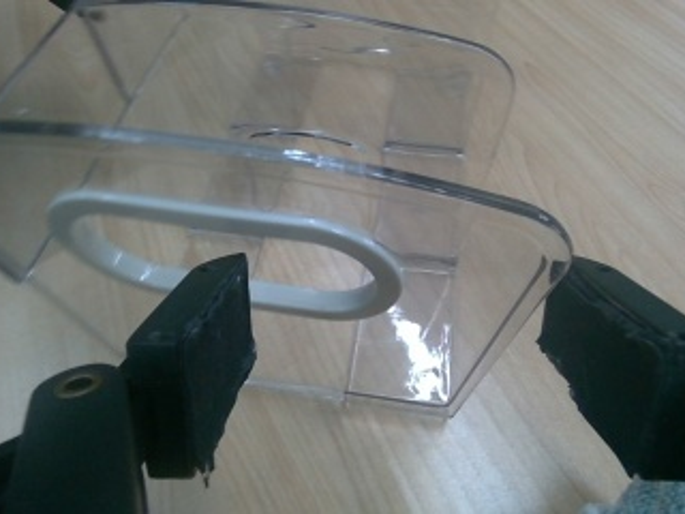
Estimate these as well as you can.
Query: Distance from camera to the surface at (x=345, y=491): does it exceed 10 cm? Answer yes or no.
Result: yes
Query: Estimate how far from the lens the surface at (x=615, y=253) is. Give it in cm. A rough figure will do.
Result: approx. 24 cm
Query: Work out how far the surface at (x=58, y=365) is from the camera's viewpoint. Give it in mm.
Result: approx. 214 mm
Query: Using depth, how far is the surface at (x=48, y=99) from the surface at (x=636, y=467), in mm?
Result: approx. 371 mm
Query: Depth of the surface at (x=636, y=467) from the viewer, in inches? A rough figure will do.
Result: approx. 3 in
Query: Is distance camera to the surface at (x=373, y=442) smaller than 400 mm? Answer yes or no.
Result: yes
